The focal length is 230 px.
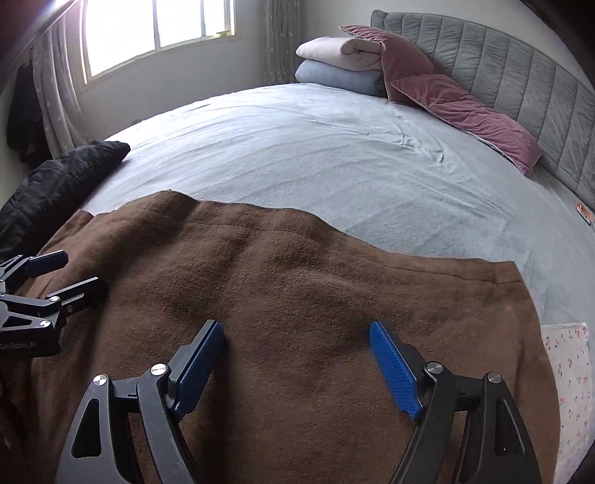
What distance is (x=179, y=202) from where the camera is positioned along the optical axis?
0.166m

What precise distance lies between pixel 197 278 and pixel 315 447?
4.36 inches

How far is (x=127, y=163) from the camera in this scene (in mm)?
394

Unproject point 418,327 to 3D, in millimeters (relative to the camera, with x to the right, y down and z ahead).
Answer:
(73, 41, 121)

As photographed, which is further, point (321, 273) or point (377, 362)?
point (321, 273)

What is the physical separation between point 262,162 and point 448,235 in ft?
0.917

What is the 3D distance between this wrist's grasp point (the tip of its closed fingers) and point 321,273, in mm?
32

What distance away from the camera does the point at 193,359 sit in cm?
7.6

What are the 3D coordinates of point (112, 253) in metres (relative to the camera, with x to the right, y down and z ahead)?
(-0.140, -0.005, 0.131)

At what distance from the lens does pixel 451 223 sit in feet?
0.785

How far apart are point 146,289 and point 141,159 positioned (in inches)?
17.79

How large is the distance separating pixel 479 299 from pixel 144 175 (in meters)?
0.506

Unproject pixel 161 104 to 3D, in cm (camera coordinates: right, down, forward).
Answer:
(-115.5, -131.3, 133.5)

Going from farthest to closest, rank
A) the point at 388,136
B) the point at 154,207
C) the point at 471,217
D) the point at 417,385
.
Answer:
the point at 388,136
the point at 471,217
the point at 154,207
the point at 417,385

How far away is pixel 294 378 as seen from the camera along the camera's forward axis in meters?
0.097

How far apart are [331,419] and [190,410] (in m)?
0.060

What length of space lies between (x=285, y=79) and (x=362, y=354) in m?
2.259

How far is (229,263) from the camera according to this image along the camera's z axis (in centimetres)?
13.5

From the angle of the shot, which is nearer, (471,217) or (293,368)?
(293,368)

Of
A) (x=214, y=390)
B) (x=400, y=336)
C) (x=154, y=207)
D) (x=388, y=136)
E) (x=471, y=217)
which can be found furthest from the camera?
(x=388, y=136)

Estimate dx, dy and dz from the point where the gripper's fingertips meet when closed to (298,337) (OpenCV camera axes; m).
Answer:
(-0.001, 0.001, -0.019)

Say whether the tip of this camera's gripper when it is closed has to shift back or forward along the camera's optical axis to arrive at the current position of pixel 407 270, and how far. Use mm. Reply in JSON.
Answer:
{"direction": "forward", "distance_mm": 22}

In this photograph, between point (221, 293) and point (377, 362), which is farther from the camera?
point (221, 293)

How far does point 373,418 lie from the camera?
82 millimetres

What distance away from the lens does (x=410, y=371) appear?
2.68 inches

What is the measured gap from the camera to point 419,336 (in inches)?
4.62

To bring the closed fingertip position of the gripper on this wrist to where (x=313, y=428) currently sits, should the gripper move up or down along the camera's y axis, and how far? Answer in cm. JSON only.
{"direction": "down", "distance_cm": 3.7}
